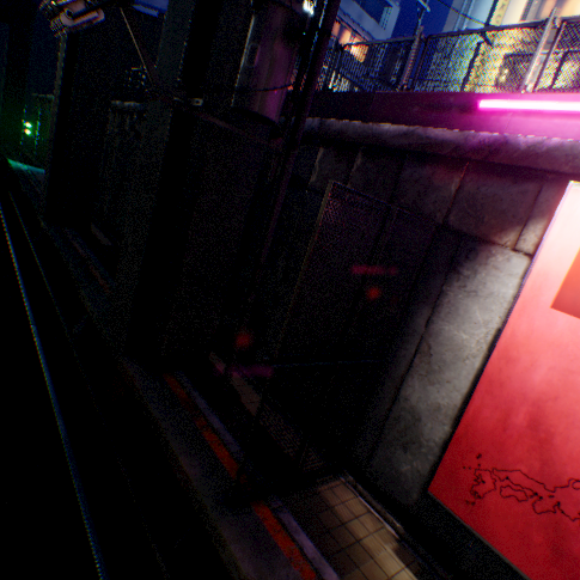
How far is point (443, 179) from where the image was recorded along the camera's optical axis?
614 centimetres

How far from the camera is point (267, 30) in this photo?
590cm

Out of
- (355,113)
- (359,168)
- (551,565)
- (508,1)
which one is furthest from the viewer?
(508,1)

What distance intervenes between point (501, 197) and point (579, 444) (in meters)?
3.37

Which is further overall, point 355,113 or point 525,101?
point 355,113

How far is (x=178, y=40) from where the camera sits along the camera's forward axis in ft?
26.4

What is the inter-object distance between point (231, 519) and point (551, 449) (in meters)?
4.36

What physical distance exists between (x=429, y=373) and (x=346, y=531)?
2829mm

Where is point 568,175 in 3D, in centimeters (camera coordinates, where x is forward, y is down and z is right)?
(468, -144, 355)

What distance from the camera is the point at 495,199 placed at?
5444 mm

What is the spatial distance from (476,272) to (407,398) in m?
2.37

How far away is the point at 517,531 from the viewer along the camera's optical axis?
4.17 meters

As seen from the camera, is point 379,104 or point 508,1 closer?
point 379,104

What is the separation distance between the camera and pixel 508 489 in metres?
4.30

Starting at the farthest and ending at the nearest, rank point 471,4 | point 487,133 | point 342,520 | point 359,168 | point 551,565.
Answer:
point 471,4
point 359,168
point 342,520
point 487,133
point 551,565

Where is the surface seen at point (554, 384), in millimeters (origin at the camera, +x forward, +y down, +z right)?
(4070, 1080, 3021)

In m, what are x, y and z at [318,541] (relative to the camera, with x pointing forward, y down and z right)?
(5.45, 3.75, 0.45)

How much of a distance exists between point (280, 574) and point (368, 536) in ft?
5.56

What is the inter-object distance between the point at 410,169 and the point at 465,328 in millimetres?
2924

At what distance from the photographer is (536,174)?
199 inches

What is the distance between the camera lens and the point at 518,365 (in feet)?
14.4

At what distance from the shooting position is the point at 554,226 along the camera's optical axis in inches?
168

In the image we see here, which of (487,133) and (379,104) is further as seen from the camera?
(379,104)
